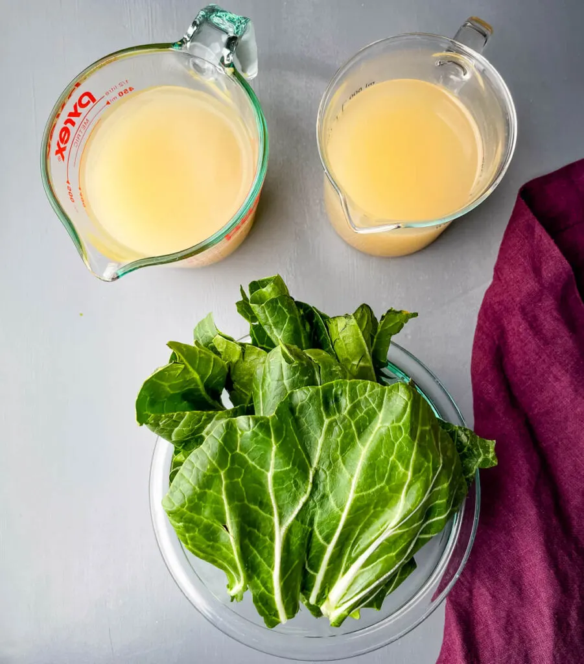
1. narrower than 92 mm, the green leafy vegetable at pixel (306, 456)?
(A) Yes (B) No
(B)
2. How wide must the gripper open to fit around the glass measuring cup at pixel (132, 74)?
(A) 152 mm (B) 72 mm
(A)
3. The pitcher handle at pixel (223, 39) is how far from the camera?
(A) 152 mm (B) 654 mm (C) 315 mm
(B)
